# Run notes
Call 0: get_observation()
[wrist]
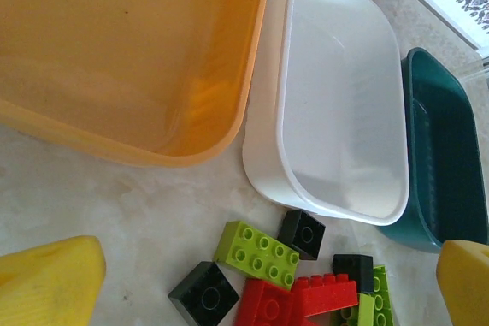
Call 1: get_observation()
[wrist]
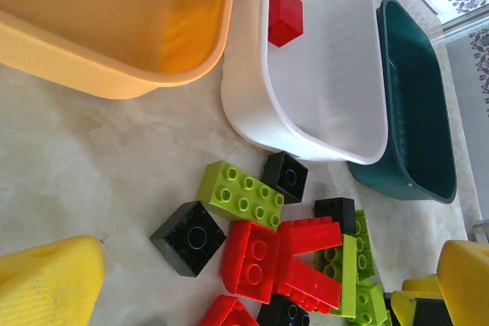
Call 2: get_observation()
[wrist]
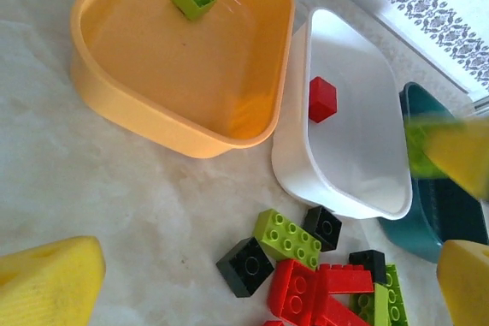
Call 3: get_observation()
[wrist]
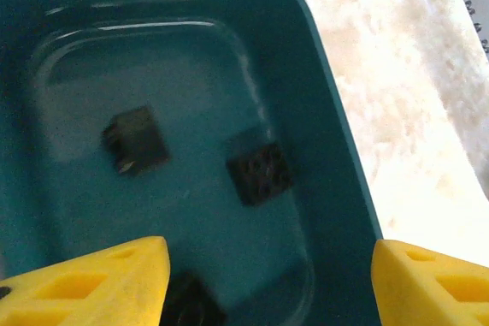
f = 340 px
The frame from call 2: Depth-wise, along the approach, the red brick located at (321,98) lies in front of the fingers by 29 cm.
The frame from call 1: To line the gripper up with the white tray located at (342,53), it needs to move 8 cm to the right.
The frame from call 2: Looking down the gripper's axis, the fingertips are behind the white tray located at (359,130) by 34 cm.
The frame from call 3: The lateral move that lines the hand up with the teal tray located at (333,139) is 4 cm to the right.
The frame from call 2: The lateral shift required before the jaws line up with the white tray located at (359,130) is 12 cm to the right.
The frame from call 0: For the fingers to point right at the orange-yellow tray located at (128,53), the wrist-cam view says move up.
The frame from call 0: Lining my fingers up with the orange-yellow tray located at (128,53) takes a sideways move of 10 cm to the left.
